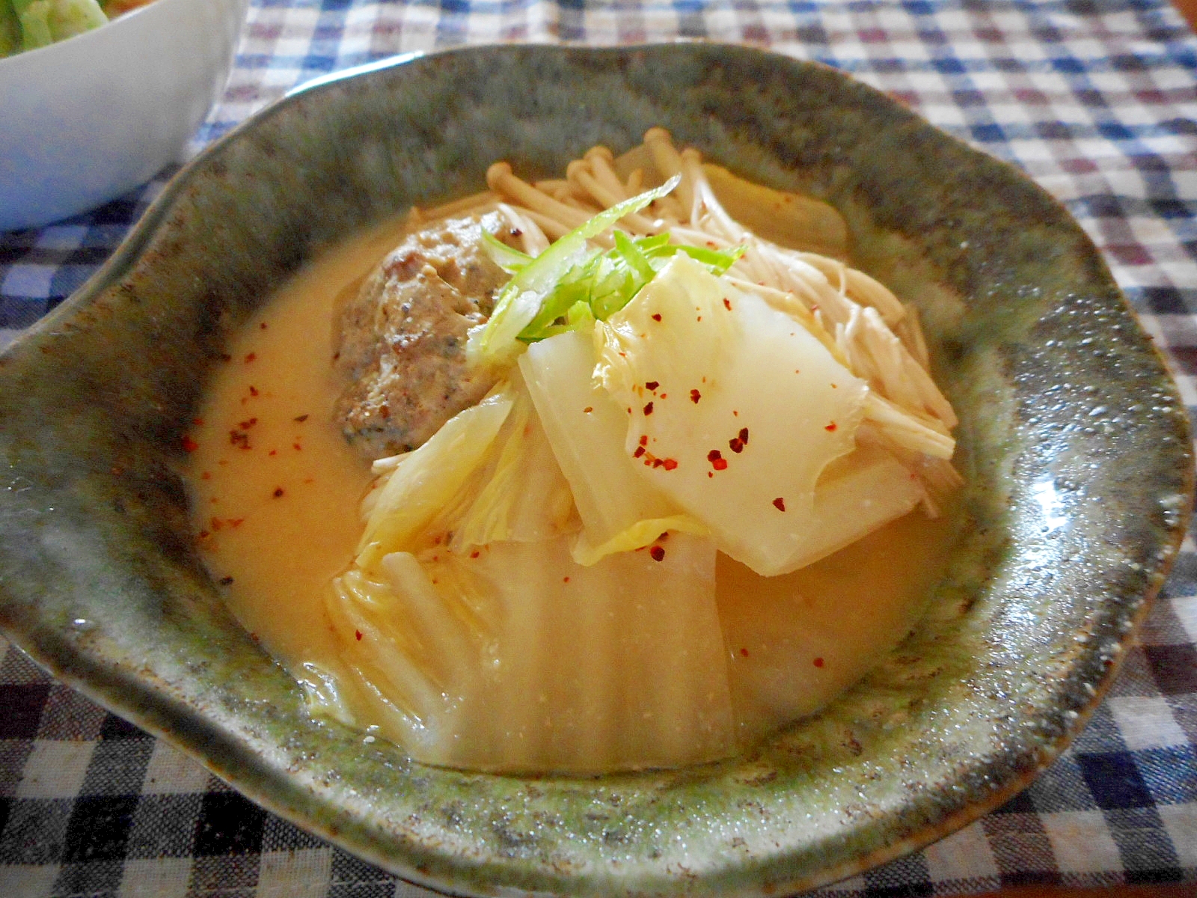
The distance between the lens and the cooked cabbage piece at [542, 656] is 15.1 centimetres.
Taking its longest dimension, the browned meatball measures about 4.8 centimetres.
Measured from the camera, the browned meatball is 17.1 centimetres away.
